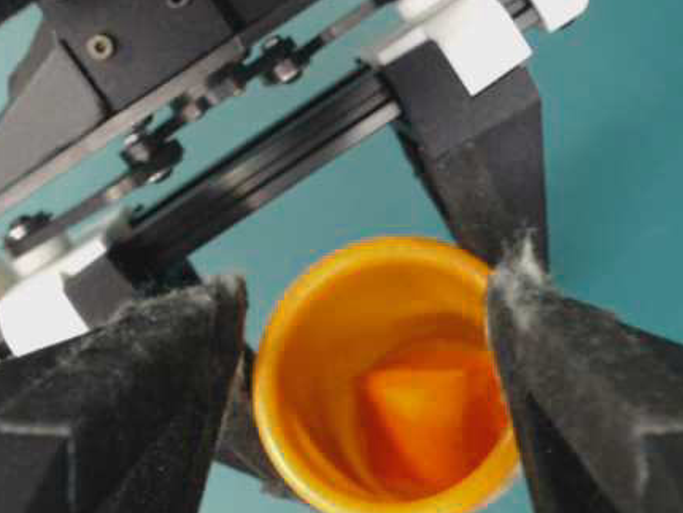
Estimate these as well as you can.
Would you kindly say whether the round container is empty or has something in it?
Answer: The container has an orange object inside it.
What's the distance to point 594,59 from the camera position? Answer in a sentence.
Answer: From where the picture was taken, point 594,59 is about 34.1 centimetres away.
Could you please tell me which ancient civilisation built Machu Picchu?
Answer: The Inca.
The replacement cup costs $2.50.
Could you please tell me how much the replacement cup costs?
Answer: The replacement cup costs $2.50.
Looking at this photo, is the small orange cube seen at 418,415 farther from the camera than point 56,227?
Answer: No.
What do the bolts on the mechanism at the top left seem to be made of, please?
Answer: The bolts seem to be made of metal.
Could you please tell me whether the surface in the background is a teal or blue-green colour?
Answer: Yes, it is.
